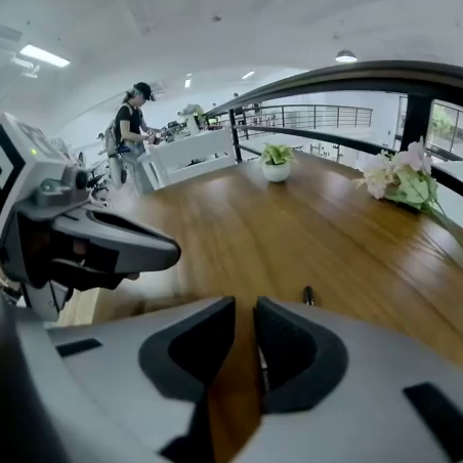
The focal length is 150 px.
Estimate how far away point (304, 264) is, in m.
0.167
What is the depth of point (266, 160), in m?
0.318
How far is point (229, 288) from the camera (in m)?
0.158
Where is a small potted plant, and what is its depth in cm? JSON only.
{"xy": [277, 157], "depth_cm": 30.6}
